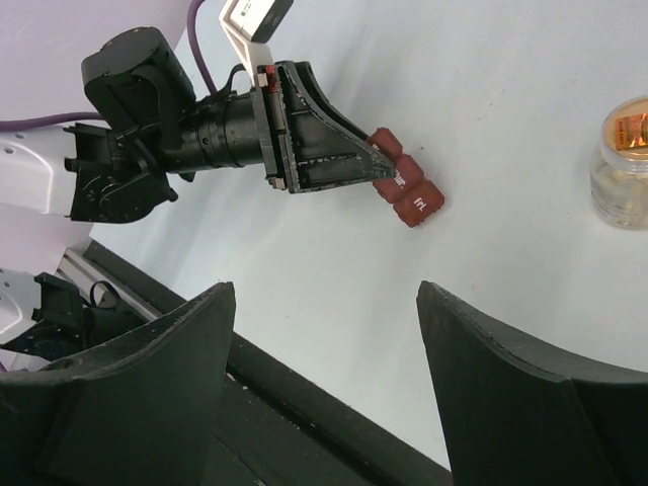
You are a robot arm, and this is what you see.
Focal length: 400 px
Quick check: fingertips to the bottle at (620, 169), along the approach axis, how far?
8.5cm
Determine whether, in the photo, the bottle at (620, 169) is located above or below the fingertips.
above
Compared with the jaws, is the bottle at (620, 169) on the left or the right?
right
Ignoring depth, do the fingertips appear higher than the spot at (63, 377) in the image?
yes
